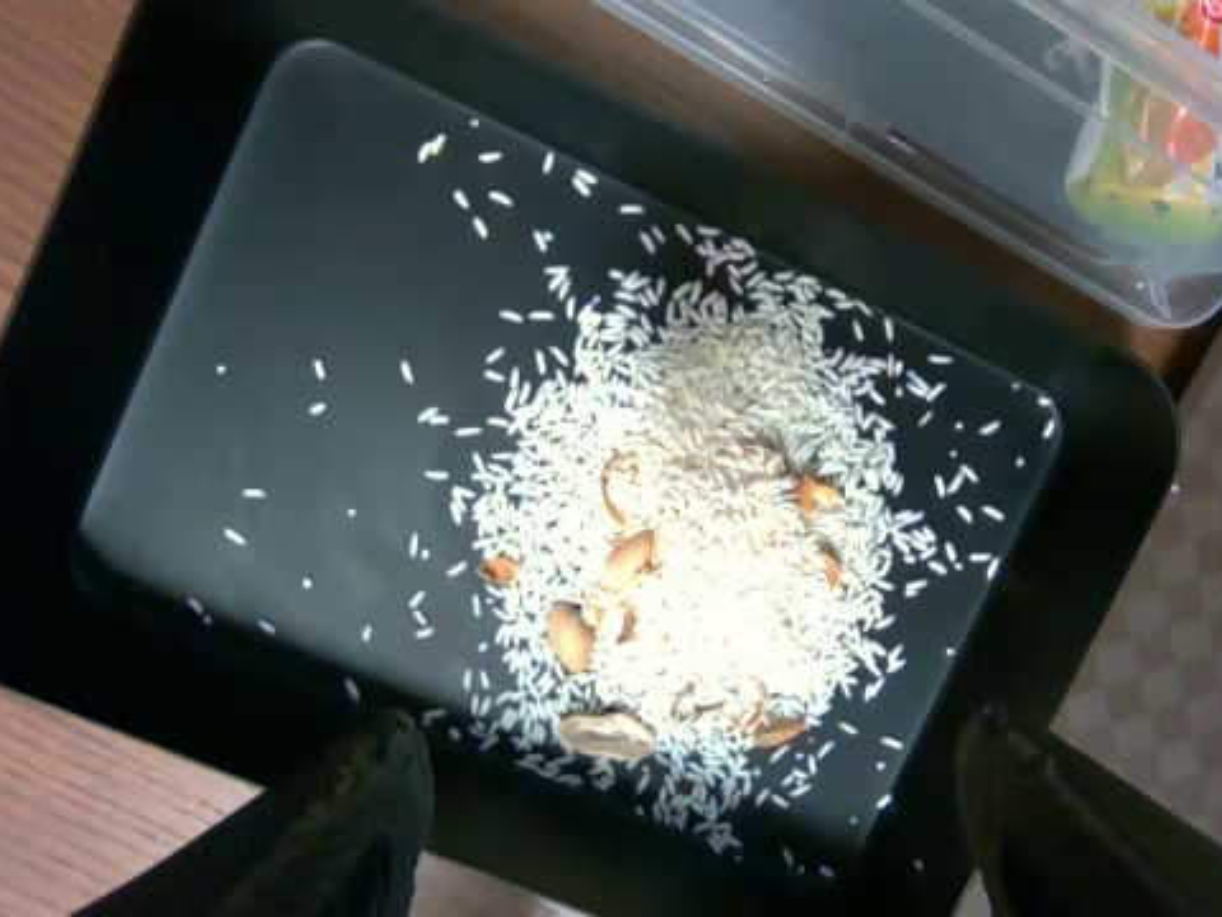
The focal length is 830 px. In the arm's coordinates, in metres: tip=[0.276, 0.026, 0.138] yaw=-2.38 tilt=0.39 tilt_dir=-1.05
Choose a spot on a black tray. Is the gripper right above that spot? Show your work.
Black tray: pixel (80, 632)
Spot straight below the gripper: (636, 541)
Offset right in the image ≈ -0.149 m
Offset up in the image ≈ -0.023 m
Image right, in the arm's axes = (cos(yaw), sin(yaw)) = (cos(-2.38), sin(-2.38)) = (-0.724, -0.690)
Image up, in the arm's axes = (-sin(yaw), cos(yaw)) = (0.690, -0.724)
Move = offset right × image right + offset up × image up = -0.149 × (-0.724, -0.690) + (-0.023) × (0.690, -0.724) = (0.092, 0.119) m
Goal = tip + move = (0.276, 0.026) + (0.092, 0.119) = (0.368, 0.145) m
Distance to move = √(0.092² + 0.119²) = 0.150 m
Lined up (within 0.02 m)? 0.150 ≥ 0.02, so no
